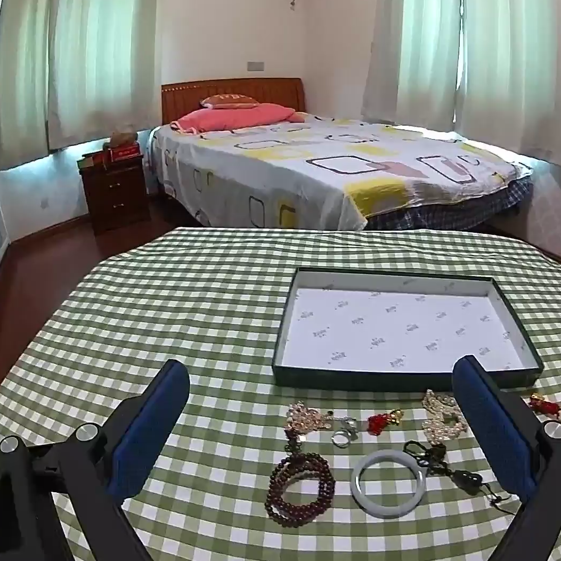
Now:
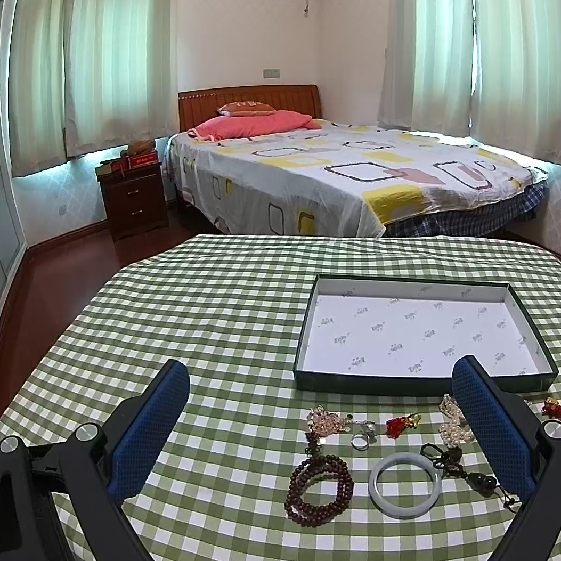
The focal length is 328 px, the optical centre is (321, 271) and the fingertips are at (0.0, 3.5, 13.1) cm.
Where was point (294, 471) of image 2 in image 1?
[274, 469]
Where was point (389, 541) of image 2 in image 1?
[373, 541]
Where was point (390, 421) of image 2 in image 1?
[372, 417]
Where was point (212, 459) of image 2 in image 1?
[191, 457]
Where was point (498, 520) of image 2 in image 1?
[484, 518]
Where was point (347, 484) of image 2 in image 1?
[328, 482]
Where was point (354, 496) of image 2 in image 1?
[336, 495]
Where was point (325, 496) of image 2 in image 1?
[306, 496]
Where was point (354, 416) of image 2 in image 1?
[334, 412]
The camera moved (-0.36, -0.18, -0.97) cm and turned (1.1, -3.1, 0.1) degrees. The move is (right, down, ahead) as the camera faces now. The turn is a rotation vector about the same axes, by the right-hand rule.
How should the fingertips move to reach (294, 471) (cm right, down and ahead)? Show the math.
In image 1: (274, 469)
Lens distortion: too large to triangulate
Depth ≈ 26.4 cm
Right of the camera ≈ -2.5 cm
Down from the camera ≈ 18.6 cm
Offset = (right, down, depth) - fingertips = (-2.5, 18.6, 26.4) - (0.0, 3.5, 13.1) = (-2.5, 15.1, 13.3) cm
If I closed now, would that point be between the fingertips? no
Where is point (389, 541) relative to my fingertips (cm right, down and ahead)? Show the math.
In image 1: (373, 541)
Lens distortion: too large to triangulate
Depth ≈ 20.3 cm
Right of the camera ≈ 5.8 cm
Down from the camera ≈ 22.9 cm
Offset = (right, down, depth) - fingertips = (5.8, 22.9, 20.3) - (0.0, 3.5, 13.1) = (5.8, 19.4, 7.2) cm
If I closed now, would that point be between the fingertips? no
